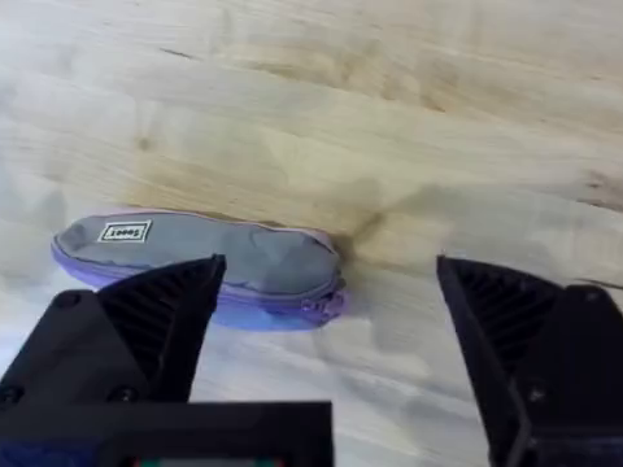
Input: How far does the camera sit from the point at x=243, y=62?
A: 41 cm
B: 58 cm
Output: A
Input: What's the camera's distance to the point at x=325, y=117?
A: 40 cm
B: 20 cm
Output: A
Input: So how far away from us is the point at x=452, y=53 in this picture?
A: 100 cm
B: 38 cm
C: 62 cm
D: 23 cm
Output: B
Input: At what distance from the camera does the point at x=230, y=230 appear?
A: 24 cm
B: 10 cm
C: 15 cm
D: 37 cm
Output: D
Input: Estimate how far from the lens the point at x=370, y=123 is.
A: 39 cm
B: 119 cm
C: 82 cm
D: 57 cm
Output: A
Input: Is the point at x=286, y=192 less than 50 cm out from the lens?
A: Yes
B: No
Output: A
